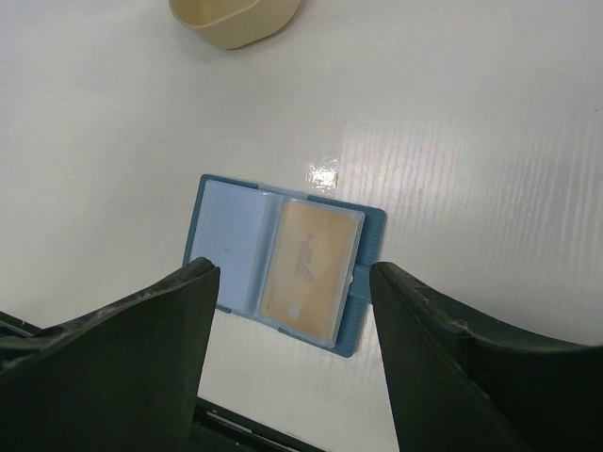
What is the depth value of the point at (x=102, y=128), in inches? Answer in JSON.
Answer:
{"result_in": 14.4}
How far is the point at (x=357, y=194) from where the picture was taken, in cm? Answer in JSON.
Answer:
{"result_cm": 25.9}
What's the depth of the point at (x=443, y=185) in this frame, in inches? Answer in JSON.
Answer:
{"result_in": 9.3}
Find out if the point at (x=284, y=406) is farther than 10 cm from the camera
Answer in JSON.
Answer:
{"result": true}
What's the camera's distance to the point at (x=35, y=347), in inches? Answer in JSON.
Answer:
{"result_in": 2.0}
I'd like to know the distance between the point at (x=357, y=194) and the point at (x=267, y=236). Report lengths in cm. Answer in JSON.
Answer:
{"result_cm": 7.5}
